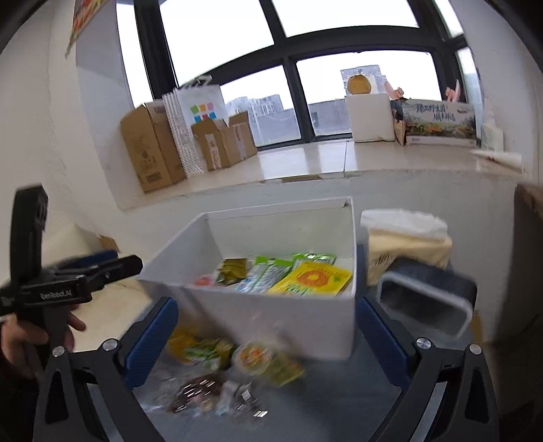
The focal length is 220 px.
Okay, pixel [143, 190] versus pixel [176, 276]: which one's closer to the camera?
That's pixel [176, 276].
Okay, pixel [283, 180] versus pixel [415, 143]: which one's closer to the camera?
That's pixel [283, 180].
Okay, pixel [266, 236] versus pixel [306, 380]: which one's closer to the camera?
That's pixel [306, 380].
